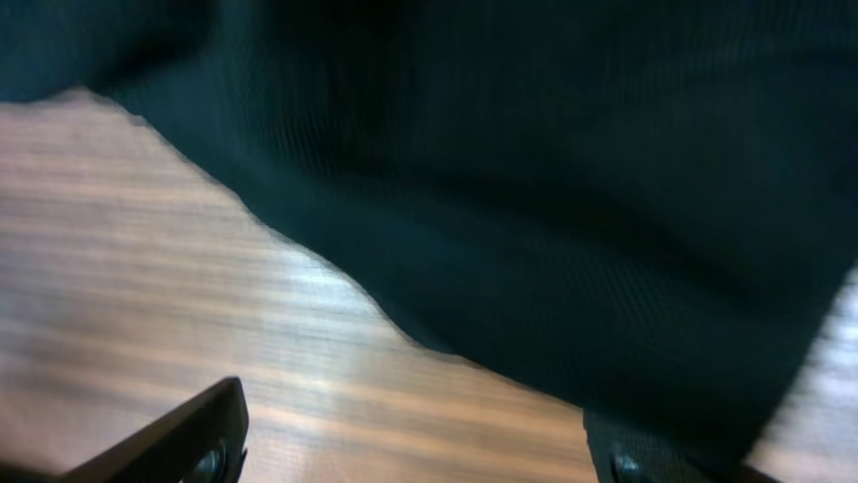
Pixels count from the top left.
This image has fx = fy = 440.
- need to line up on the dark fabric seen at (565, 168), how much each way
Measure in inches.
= right 1.4; up 1.7
